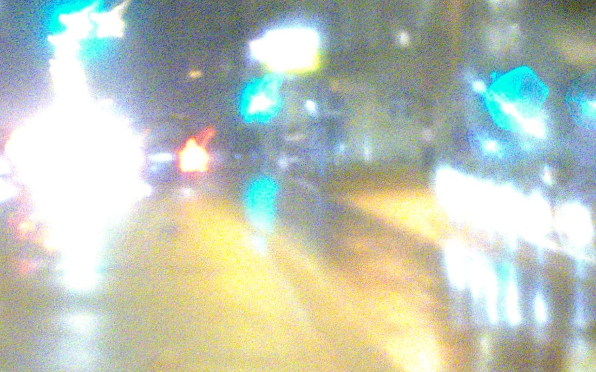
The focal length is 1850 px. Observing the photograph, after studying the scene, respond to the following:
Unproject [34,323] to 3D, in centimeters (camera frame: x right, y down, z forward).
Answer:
(-189, 98, 1325)

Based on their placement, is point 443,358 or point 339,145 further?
point 339,145

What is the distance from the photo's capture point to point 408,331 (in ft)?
41.5

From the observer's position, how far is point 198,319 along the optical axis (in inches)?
515

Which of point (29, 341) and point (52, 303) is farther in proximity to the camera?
point (52, 303)

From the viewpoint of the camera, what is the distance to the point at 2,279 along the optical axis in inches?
649

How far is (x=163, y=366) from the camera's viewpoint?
36.5 ft

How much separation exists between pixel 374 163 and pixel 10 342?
46.2 metres

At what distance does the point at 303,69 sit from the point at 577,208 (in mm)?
39173

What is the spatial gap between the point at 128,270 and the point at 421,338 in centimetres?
546

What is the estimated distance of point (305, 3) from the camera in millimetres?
57630

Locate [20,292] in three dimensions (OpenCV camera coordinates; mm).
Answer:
(-2312, 881, 15419)

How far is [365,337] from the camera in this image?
12.4m

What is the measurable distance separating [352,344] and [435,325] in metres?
0.94

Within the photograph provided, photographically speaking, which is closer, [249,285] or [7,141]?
[249,285]

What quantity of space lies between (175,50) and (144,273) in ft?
133

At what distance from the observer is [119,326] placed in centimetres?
1291

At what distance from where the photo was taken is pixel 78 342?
40.3ft

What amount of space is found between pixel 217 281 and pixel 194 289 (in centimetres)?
73

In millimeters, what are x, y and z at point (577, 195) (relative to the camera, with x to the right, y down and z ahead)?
(2829, 94, 18896)

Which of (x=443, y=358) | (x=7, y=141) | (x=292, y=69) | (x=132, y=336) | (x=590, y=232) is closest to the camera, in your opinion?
(x=443, y=358)

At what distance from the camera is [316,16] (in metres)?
57.7

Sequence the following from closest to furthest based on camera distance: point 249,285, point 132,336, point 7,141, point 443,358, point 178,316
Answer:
point 443,358, point 132,336, point 178,316, point 249,285, point 7,141
